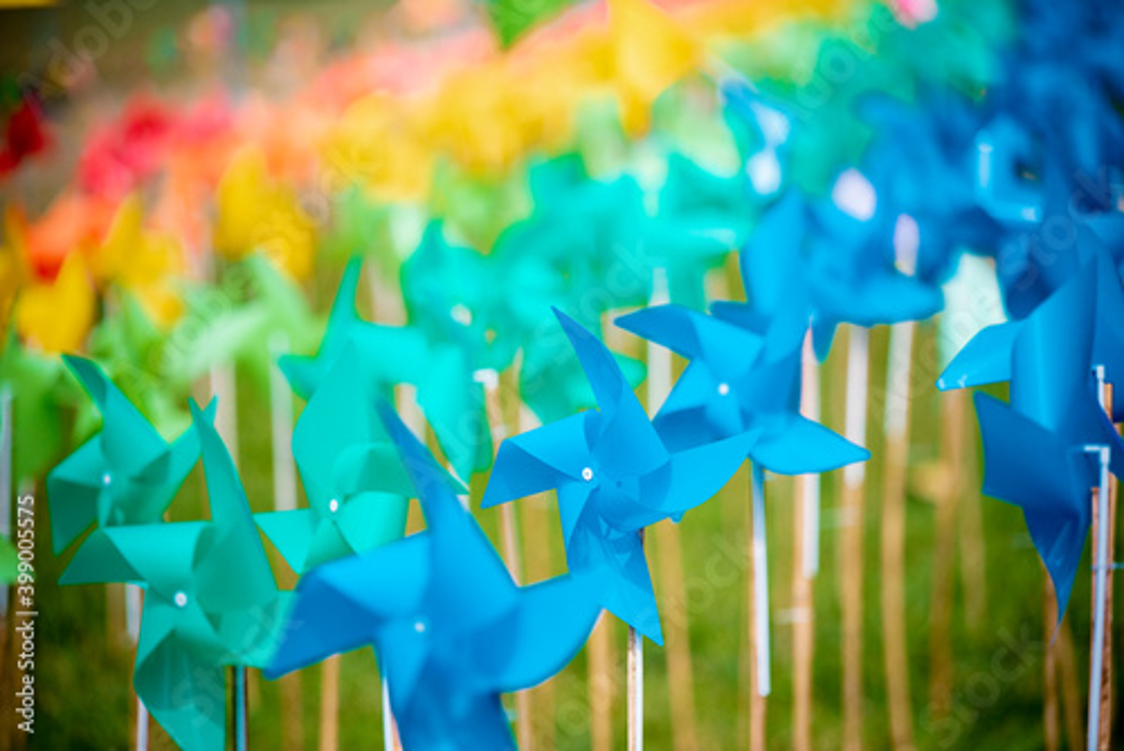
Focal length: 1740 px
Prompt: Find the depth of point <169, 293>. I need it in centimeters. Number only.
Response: 207.4

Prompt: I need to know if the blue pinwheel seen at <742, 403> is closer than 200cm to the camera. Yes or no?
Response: Yes

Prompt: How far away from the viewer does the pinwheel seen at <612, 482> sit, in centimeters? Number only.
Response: 123.4

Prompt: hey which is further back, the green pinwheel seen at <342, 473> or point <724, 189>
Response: point <724, 189>

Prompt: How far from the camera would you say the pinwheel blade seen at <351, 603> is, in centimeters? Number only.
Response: 112.9

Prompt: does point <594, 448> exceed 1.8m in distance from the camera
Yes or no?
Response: No

